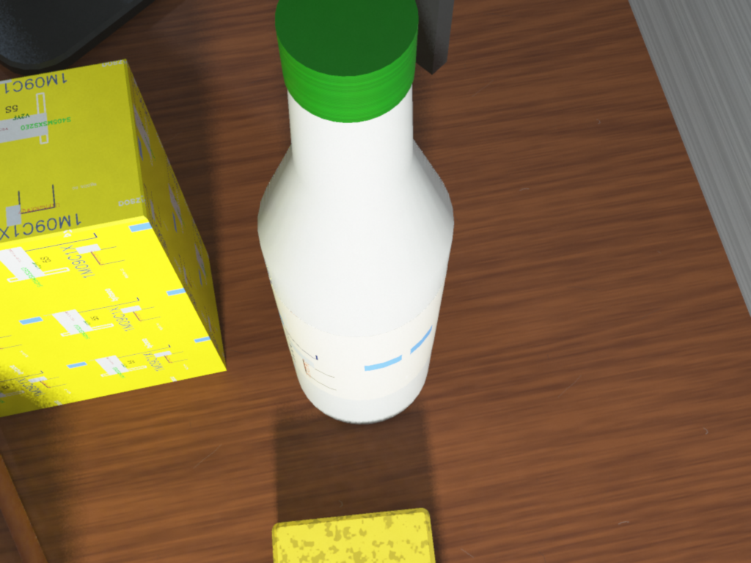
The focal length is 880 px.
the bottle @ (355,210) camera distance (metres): 0.23
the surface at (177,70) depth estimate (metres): 0.46
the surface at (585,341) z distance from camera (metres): 0.40
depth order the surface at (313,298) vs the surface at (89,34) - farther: surface at (89,34)
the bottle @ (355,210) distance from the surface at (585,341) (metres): 0.20
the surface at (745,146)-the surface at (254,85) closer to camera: surface at (745,146)
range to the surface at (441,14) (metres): 0.29
